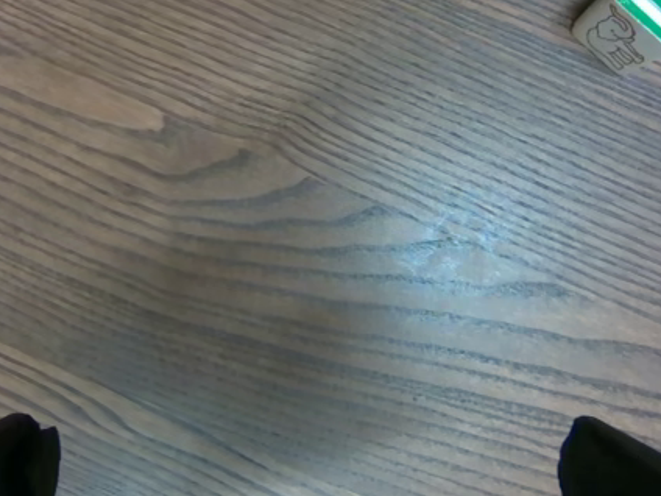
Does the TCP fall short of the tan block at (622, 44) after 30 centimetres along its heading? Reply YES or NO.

NO

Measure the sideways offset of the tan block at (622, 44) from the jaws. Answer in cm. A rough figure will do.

13 centimetres to the right

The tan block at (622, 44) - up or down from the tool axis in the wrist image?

Up

